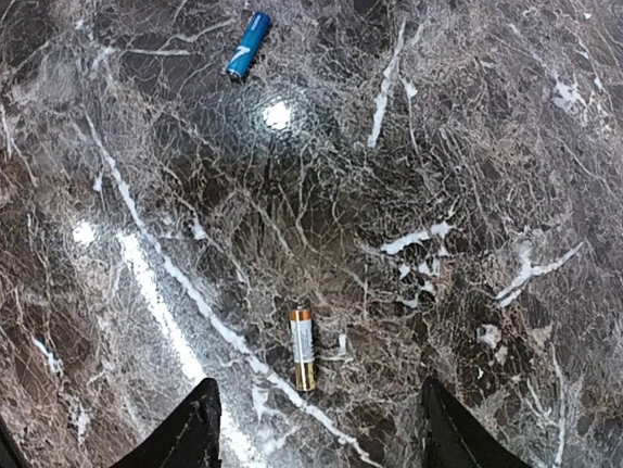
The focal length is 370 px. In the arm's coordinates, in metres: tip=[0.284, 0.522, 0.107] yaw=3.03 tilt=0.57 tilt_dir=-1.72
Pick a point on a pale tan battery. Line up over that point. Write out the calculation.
Pale tan battery: pixel (300, 316)
Spot straight below the gripper: (315, 331)
Offset right in the picture ≈ -0.007 m
Offset up in the picture ≈ 0.009 m
Picture right, in the arm's axes = (cos(yaw), sin(yaw)) = (cos(3.03), sin(3.03)) = (-0.994, 0.111)
Picture up, in the arm's axes = (-sin(yaw), cos(yaw)) = (-0.111, -0.994)
Move = offset right * picture right + offset up * picture up = -0.007 * (-0.994, 0.111) + 0.009 * (-0.111, -0.994) = (0.006, -0.010) m
Target = tip + move = (0.284, 0.522) + (0.006, -0.010) = (0.290, 0.512) m
Length of the move = sqrt(0.006^2 + (-0.010)^2) = 0.012 m
Lined up before moving (within 0.02 m)? 0.012 < 0.02, so yes
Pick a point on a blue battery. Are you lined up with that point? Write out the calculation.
Blue battery: pixel (261, 22)
Spot straight below the gripper: (315, 331)
Offset right in the picture ≈ -0.030 m
Offset up in the picture ≈ 0.169 m
Picture right, in the arm's axes = (cos(yaw), sin(yaw)) = (cos(3.03), sin(3.03)) = (-0.994, 0.111)
Picture up, in the arm's axes = (-sin(yaw), cos(yaw)) = (-0.111, -0.994)
Move = offset right * picture right + offset up * picture up = -0.030 * (-0.994, 0.111) + 0.169 * (-0.111, -0.994) = (0.011, -0.171) m
Target = tip + move = (0.284, 0.522) + (0.011, -0.171) = (0.295, 0.351) m
Length of the move = sqrt(0.011^2 + (-0.171)^2) = 0.171 m
Lined up (within 0.02 m)? 0.171 >= 0.02, so no
